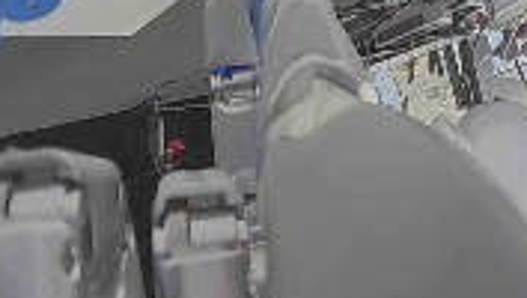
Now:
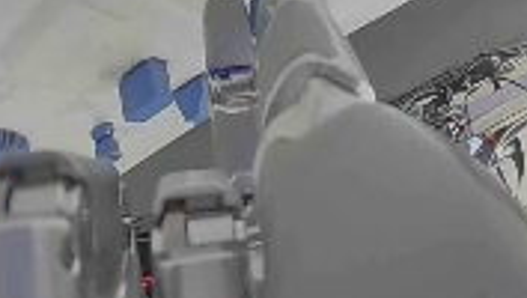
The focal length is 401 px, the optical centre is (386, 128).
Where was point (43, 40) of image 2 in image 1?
out of view
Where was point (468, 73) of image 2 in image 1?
out of view
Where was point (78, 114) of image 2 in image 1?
out of view
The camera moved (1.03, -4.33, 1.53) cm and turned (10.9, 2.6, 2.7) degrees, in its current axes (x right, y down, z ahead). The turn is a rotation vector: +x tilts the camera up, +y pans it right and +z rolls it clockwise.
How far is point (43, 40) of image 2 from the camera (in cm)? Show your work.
Match in image 1: out of view, so can't triangulate
Depth ~ 11.6 cm
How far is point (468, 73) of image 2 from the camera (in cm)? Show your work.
Match in image 1: out of view, so can't triangulate
Depth ~ 63.5 cm
